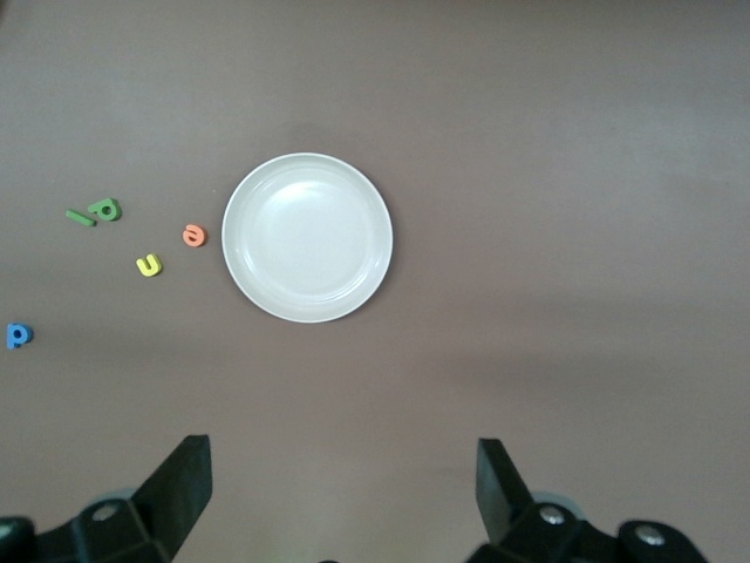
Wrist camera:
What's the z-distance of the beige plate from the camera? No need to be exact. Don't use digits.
fifty-five centimetres
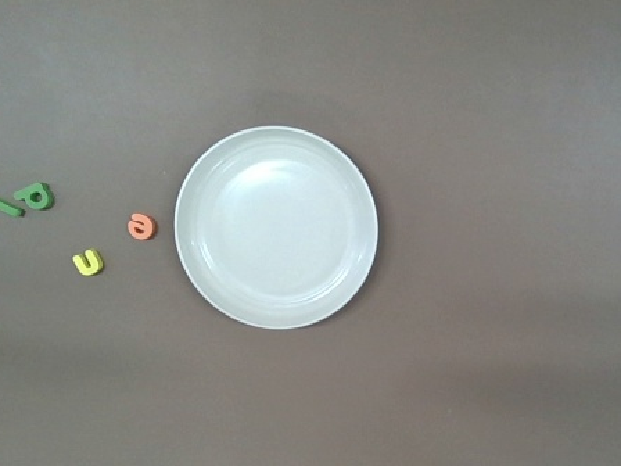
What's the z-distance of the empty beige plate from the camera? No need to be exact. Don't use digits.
fifty-five centimetres
